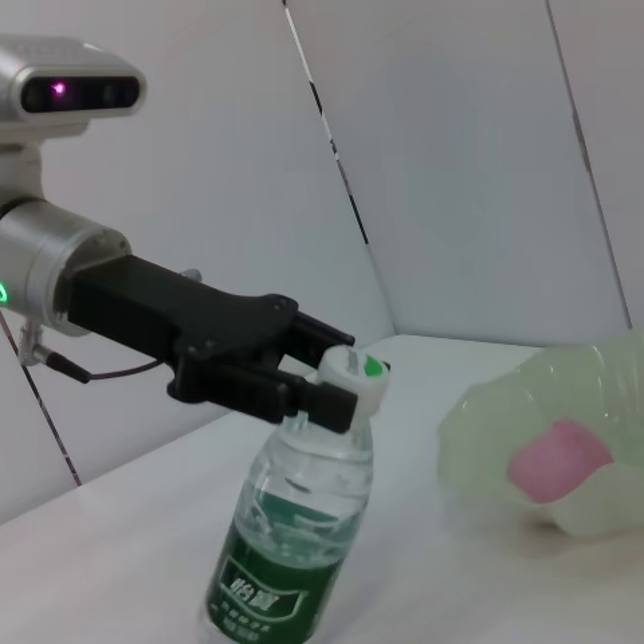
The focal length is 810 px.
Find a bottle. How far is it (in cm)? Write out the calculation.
Position in the image: (306, 493)
Endpoints: (245, 485), (359, 524)
Size in pixels = √((359 - 245)² + (524 - 485)²) = 120 px
True size ≈ 5.6 cm
Depth = focal length × true size / size in pixels = 810 × 5.6 / 120 = 37.8 cm
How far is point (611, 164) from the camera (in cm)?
62.9
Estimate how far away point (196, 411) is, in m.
0.928
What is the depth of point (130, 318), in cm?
36.9
